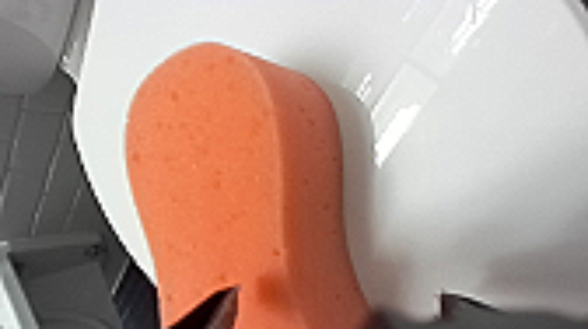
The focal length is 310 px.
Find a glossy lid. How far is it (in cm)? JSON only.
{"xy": [491, 166], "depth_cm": 13.2}
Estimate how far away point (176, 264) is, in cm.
16.5
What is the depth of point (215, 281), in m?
0.149
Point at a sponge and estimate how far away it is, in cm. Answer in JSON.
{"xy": [236, 183], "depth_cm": 14.0}
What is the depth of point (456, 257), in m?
0.142
